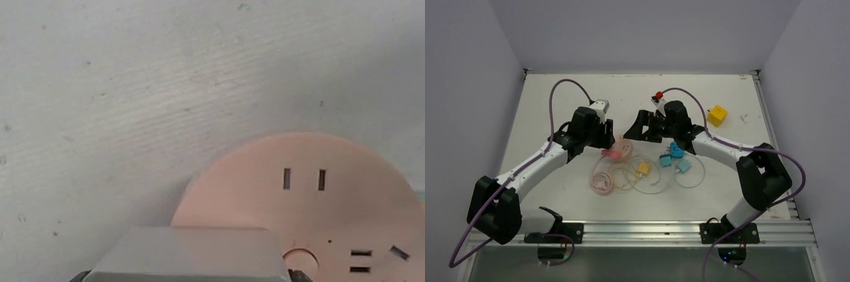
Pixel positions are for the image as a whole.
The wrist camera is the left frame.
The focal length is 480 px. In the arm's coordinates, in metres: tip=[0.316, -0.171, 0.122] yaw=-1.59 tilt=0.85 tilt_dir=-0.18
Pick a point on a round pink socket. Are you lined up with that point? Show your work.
Round pink socket: at (312, 194)
Spot straight below the gripper: (194, 277)
Gap right in the image ≈ 0.046 m
Gap up in the image ≈ 0.025 m
Image right, in the arm's axes = (cos(yaw), sin(yaw)) = (cos(-1.59), sin(-1.59)) = (-0.019, -1.000)
Image up, in the arm's axes = (-sin(yaw), cos(yaw)) = (1.000, -0.019)
Move = gap right · image right + gap up · image up = 0.046 · (-0.019, -1.000) + 0.025 · (1.000, -0.019) = (0.024, -0.046) m
Goal = tip + move = (0.316, -0.171) + (0.024, -0.046) = (0.340, -0.217) m
Distance to move = √(0.024² + (-0.046)²) = 0.052 m
Lined up (within 0.02 m)? 0.052 ≥ 0.02, so no
